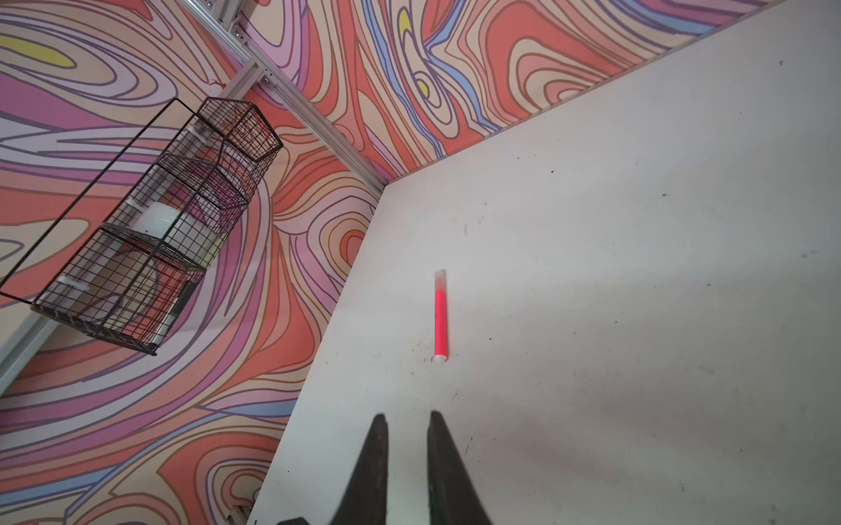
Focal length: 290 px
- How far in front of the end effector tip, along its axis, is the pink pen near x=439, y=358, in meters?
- about 0.224 m
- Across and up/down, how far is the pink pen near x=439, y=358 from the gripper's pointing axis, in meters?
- 0.050 m right and 0.187 m down
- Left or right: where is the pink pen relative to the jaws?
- right
